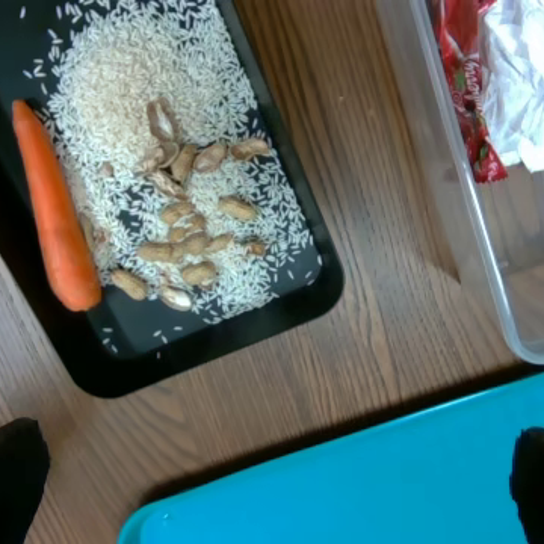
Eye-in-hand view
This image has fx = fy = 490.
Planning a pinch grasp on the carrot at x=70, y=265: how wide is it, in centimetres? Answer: approx. 2.3 cm
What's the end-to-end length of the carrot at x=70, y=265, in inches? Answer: approx. 5.3 in
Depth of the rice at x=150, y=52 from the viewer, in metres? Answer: approx. 0.296 m
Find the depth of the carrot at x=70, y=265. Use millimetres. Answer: approx. 309 mm
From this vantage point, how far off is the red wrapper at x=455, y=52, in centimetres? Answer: approx. 27.2 cm
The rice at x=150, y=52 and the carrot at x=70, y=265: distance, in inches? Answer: approx. 5.5 in
